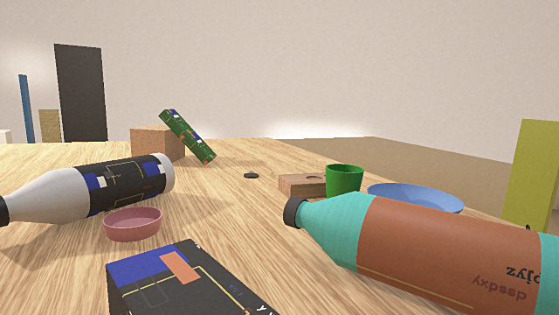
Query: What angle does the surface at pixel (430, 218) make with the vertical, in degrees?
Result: 70°
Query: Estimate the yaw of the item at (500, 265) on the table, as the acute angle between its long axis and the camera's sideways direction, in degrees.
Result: 34°
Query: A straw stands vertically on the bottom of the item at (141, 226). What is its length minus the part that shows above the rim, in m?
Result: 0.013 metres
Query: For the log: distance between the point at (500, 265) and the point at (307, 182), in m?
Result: 0.272 metres
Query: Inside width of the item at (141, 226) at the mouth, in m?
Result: 0.054 metres
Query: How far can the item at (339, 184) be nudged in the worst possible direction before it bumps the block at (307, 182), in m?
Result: 0.014 metres
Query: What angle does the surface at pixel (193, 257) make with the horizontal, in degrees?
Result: 0°
